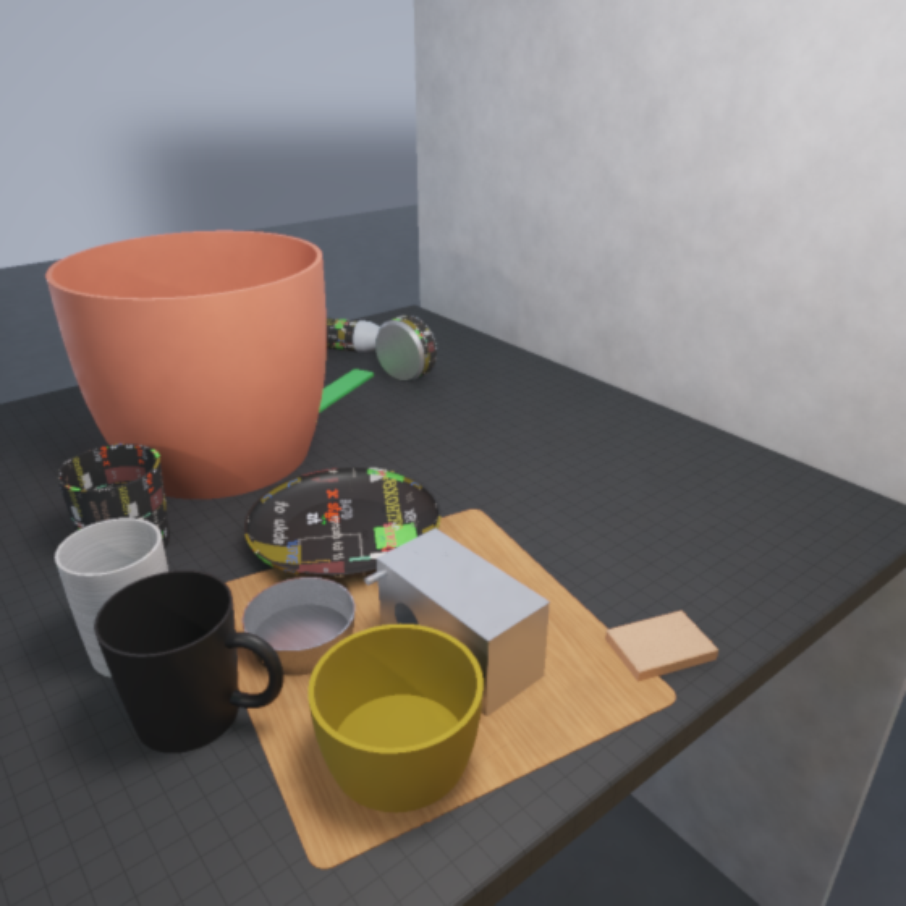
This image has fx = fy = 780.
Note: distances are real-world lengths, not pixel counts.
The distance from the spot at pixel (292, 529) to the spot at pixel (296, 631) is 6 inches.
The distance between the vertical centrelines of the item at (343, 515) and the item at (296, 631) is 6 inches.
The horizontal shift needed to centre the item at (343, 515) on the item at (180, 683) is 9 inches.
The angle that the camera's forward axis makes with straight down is 62 degrees.
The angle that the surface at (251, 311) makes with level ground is 90 degrees.
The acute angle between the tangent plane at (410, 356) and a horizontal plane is 90 degrees.
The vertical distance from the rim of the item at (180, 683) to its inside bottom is 3 inches.
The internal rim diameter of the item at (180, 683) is 3 inches.
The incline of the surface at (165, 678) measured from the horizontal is 86 degrees.
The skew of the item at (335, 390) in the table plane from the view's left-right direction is 64 degrees.
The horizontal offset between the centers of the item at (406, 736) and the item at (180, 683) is 6 inches.
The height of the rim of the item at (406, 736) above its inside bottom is 2 inches.
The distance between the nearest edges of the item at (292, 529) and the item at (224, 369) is 1 inch.
